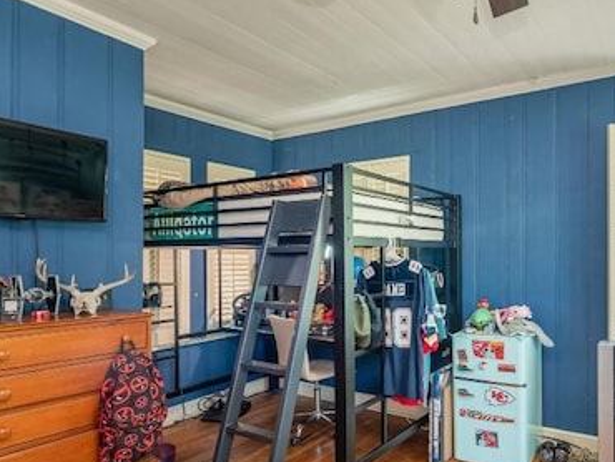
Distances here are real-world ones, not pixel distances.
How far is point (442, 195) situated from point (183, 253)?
90.9 inches

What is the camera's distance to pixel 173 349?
3947 millimetres

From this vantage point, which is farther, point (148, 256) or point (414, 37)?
point (148, 256)

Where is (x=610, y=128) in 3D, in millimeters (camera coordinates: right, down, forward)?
(1999, -680, 2614)

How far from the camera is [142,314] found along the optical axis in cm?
238

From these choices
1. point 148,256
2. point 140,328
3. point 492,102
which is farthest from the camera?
point 148,256

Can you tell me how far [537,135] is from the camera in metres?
3.14

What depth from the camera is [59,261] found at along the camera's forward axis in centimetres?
262

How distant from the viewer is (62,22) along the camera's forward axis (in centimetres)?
271

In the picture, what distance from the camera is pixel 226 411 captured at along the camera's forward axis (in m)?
2.21

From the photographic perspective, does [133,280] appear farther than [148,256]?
No

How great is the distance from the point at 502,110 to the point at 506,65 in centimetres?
44

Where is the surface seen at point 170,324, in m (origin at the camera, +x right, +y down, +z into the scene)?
(-1.10, 0.81, 4.03)

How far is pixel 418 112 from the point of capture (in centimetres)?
385

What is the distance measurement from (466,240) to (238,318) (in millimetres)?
2266

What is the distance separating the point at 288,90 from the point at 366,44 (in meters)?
1.02

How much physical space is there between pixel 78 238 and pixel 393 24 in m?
2.11

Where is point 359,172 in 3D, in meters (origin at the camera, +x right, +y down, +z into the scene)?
(0.32, -0.32, 2.47)

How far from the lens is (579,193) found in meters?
2.89

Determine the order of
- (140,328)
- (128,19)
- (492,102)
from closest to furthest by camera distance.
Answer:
1. (140,328)
2. (128,19)
3. (492,102)

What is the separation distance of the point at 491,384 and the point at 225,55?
2806 millimetres

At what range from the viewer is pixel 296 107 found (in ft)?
13.6

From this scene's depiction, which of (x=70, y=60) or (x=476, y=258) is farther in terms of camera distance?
(x=476, y=258)
